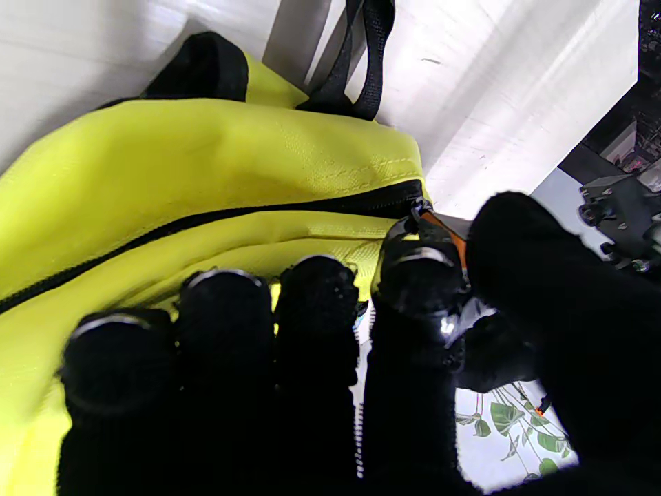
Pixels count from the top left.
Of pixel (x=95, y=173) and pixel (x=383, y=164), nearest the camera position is pixel (x=95, y=173).
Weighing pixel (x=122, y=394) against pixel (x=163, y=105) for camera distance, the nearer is pixel (x=122, y=394).
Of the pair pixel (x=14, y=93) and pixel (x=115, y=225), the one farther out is pixel (x=115, y=225).
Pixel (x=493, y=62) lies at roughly 27.7 cm from the camera.
